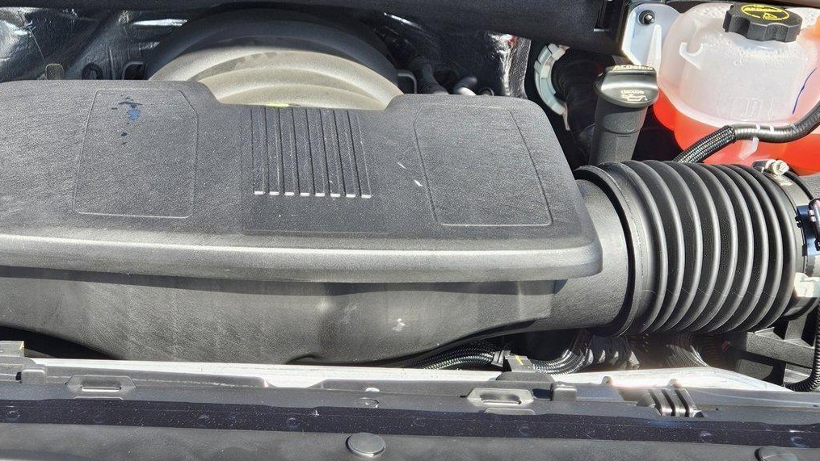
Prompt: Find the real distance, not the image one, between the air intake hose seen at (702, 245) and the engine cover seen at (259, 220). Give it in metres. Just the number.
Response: 0.40

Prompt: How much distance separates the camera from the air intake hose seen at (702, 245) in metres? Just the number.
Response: 1.31

